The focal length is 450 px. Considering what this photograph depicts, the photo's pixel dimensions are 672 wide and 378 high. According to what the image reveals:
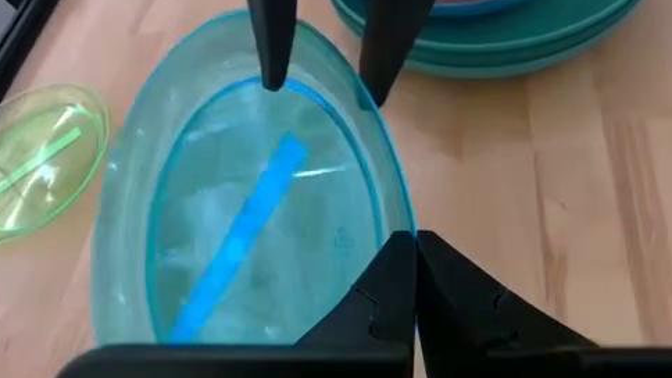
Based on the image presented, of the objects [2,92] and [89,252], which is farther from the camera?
[2,92]

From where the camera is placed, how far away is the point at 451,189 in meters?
0.29

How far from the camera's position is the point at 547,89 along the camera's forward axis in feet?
1.00

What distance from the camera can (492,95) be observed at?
0.32 meters

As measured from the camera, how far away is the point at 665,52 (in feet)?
0.97

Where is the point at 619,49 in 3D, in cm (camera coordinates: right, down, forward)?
(20.5, -10.1, 30.6)

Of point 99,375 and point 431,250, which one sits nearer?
point 99,375

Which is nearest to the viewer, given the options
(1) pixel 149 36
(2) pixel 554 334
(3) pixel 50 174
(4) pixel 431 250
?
(2) pixel 554 334

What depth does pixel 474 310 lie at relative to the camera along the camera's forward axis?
6.7 centimetres

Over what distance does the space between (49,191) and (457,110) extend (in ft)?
1.09

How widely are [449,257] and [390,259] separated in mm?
12

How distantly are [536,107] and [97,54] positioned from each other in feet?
1.34

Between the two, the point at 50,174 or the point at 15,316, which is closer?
the point at 15,316

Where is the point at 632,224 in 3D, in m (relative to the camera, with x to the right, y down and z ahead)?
(0.175, 0.021, 0.252)

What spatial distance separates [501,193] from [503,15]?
11.9 centimetres

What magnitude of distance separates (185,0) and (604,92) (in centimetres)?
39.5

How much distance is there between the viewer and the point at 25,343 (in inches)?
12.80

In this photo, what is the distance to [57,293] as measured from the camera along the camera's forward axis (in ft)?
1.10

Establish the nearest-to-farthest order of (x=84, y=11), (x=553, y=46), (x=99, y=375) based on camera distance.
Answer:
(x=99, y=375) < (x=553, y=46) < (x=84, y=11)

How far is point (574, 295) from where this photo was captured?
0.24m

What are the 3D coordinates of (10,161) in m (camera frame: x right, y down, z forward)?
(-0.281, -0.024, 0.410)

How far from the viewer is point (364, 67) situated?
12.7 cm

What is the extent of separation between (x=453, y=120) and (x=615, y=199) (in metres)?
0.12
